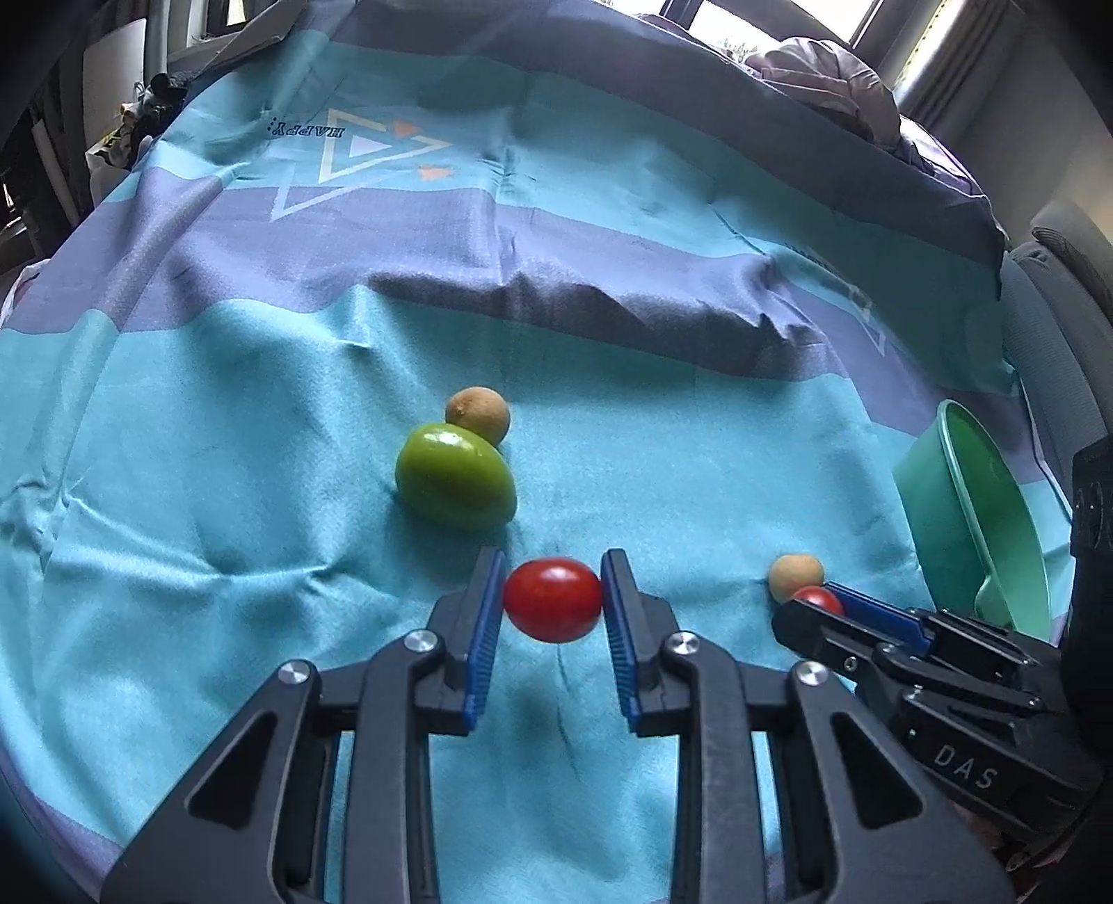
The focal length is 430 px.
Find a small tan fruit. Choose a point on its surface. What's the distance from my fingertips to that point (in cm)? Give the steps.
Where the fingertips would meet: pixel (557, 567), depth ≈ 13.1 cm
Small tan fruit: pixel (477, 409), depth ≈ 15.8 cm
Forward = object depth - fingertip depth = 15.8 - 13.1 = 2.7 cm
Right of the fingertips ≈ -3.0 cm
Down from the fingertips ≈ -5.2 cm
Straight-line distance = sqrt(forward^2 + right^2 + down^2) = sqrt(2.7^2 + (-3.0)^2 + (-5.2)^2) = 6.6 cm
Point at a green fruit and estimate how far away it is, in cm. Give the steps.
Position in the image: (450, 475)
Edges: (398, 457), (515, 497)
Span in the image = sqrt((515 - 398)^2 + (497 - 457)^2) = 124 px
Actual span ≈ 4.2 cm
Distance from the camera = focal length * actual span / span in the image = 430 * 4.2 / 124 = 14.6 cm
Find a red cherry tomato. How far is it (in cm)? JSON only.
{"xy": [550, 597], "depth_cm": 10.9}
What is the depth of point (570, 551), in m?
0.161
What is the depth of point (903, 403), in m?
0.332
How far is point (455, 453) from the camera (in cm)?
13.6
